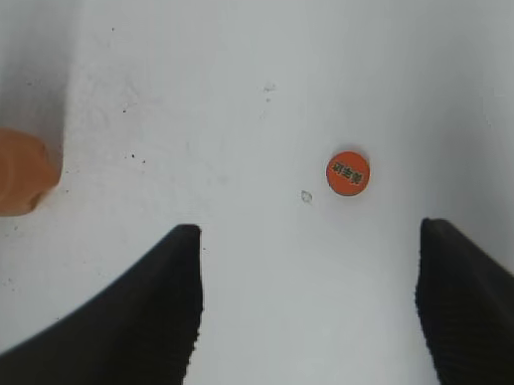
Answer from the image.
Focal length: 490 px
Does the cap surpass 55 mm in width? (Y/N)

N

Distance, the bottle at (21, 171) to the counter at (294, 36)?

about 204 mm

